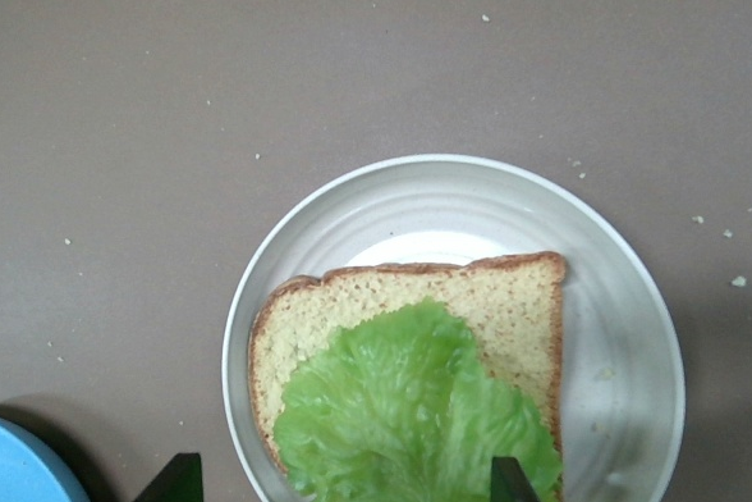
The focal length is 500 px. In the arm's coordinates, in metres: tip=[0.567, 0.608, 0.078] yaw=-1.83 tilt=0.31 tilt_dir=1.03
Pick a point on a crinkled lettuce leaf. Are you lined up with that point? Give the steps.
Crinkled lettuce leaf: at (407, 459)
Going straight down, the gripper lands at: (361, 457)
Offset right in the image ≈ 0.016 m
Offset up in the image ≈ 0.000 m
Image right, in the arm's axes = (cos(yaw), sin(yaw)) = (cos(-1.83), sin(-1.83)) = (-0.256, -0.967)
Image up, in the arm's axes = (-sin(yaw), cos(yaw)) = (0.967, -0.256)
Move = offset right × image right + offset up × image up = 0.016 × (-0.256, -0.967) + 0.000 × (0.967, -0.256) = (-0.004, -0.015) m
New position = tip + move = (0.567, 0.608) + (-0.004, -0.015) = (0.563, 0.593) m
Length of the move = √((-0.004)² + (-0.015)²) = 0.016 m
Lined up (within 0.02 m)? 0.016 < 0.02, so yes
